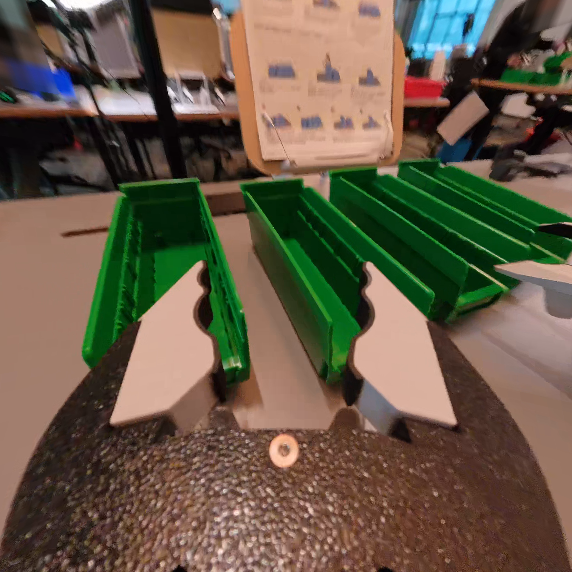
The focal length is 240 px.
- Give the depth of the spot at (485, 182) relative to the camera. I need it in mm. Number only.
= 424
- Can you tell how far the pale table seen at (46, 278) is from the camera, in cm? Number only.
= 33.9
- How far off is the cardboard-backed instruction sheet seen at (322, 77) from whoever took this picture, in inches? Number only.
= 16.7
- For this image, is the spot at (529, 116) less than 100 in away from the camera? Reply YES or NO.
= NO
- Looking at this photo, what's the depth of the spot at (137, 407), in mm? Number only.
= 62
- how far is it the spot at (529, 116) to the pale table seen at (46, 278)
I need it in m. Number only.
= 7.934
